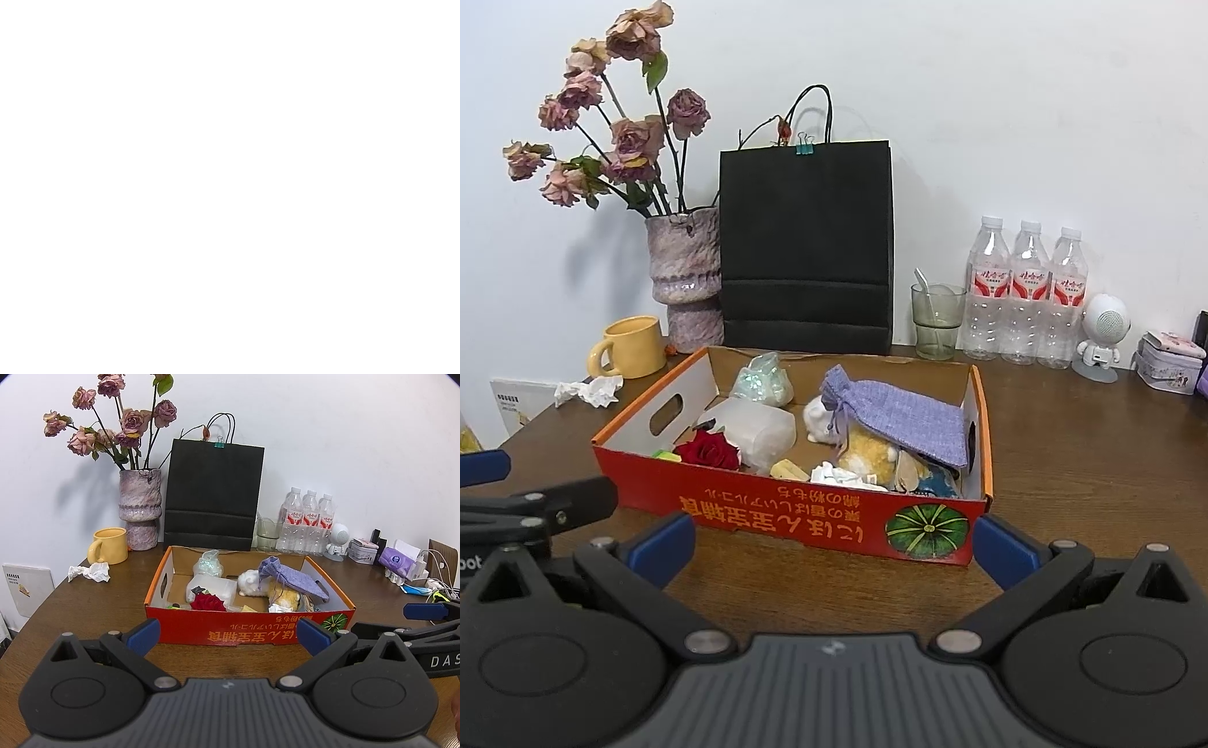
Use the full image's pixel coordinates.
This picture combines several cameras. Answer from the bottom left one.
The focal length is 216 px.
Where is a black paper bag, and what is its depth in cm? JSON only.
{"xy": [214, 500], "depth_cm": 55.6}
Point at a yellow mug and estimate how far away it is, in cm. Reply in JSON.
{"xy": [111, 546], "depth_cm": 48.0}
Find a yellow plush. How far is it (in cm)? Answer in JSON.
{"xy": [286, 597], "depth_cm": 36.9}
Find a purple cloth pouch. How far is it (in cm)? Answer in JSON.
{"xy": [293, 575], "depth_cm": 39.5}
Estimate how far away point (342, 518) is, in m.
0.718
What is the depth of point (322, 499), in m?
0.665
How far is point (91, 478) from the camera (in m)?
0.581
